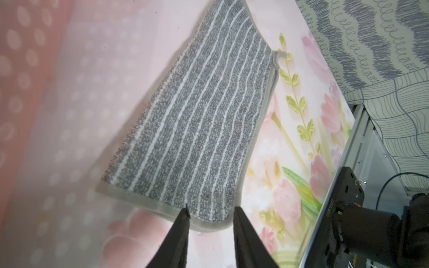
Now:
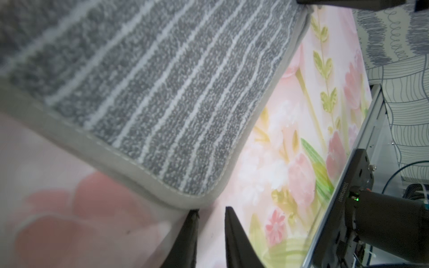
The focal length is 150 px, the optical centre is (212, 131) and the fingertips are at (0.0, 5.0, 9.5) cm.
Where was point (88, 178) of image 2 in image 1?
[136, 212]
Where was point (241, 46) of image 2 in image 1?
[230, 117]
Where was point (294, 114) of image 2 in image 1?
[273, 148]
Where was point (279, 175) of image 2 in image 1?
[265, 198]
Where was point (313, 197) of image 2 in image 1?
[300, 214]
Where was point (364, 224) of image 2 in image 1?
[348, 236]
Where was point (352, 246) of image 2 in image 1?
[344, 257]
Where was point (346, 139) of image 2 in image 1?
[330, 160]
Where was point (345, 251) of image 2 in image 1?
[334, 261]
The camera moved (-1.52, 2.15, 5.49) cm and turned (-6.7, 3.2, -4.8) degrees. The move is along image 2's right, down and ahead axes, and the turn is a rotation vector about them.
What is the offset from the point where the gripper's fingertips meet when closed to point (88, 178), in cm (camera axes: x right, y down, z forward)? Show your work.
Match in image 1: (136, 212)
Lens distortion: small
Corrected for the turn = (136, 212) rotated by (6.7, -3.2, 4.8) degrees = (124, 186)
Shift in x = 124 − 88 = 36 px
Pixels from centre = 124 − 212 = -88 px
Depth = (focal length × move right − pixels from centre × move ahead) ÷ shift = (150 × (-1.52) − (-88) × 5.49) ÷ 36 = (-228 − (-483.12)) ÷ 36 = 255.12 ÷ 36 = 7.1 cm
Right of the camera = (x − centre x) × depth ÷ focal length = (88 − 212) × 7.1 ÷ 150 = -5.9 cm
Down from the camera = (y − centre y) × depth ÷ focal length = (178 − 131) × 7.1 ÷ 150 = 2.2 cm
From the fingertips = (right, down, depth) − fingertips = (-5.9, 2.2, 7.1) − (0.0, 5.0, 9.5) = (-5.9, -2.8, -2.4) cm
Between the fingers? no
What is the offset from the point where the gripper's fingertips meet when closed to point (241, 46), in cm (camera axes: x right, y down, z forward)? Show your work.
Match in image 1: (230, 117)
Lens distortion: small, but non-square pixels can throw off triangulation
Depth ≈ 11.3 cm
Right of the camera ≈ 2.2 cm
Down from the camera ≈ -5.9 cm
From the fingertips = (right, down, depth) − fingertips = (2.2, -5.9, 11.3) − (0.0, 5.0, 9.5) = (2.2, -10.9, 1.8) cm
Between the fingers? no
